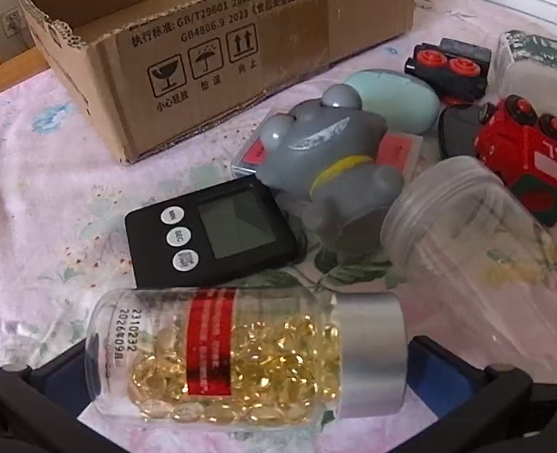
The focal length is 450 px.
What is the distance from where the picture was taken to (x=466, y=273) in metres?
0.139

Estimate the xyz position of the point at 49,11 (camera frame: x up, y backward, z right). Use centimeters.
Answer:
(20.4, -35.1, -21.4)

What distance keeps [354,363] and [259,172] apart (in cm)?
10.3

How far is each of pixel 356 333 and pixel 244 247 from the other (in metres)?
0.075

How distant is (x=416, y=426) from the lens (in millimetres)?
138

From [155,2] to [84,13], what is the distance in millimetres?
72

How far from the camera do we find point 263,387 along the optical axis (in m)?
0.120

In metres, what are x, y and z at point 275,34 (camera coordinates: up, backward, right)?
(0.113, -0.249, -0.001)

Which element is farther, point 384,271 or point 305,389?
point 384,271

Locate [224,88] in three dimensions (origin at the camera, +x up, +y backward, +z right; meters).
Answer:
(0.079, -0.250, -0.031)

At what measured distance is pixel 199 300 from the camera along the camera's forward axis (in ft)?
0.442

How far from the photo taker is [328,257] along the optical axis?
0.189m

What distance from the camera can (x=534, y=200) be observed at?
0.183m

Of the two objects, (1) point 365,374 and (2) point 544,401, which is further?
(1) point 365,374

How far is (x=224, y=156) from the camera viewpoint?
239mm

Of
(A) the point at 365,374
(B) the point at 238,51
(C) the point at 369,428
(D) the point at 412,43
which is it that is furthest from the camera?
(D) the point at 412,43

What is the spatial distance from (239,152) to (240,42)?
0.212ft

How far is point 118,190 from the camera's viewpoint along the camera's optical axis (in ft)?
0.746

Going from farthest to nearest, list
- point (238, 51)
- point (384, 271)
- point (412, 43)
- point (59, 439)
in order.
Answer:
point (412, 43) → point (238, 51) → point (384, 271) → point (59, 439)

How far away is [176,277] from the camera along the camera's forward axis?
0.177 m

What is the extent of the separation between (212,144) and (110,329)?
14.3 centimetres

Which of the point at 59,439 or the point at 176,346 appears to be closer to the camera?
the point at 59,439

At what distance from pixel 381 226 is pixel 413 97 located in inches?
4.41
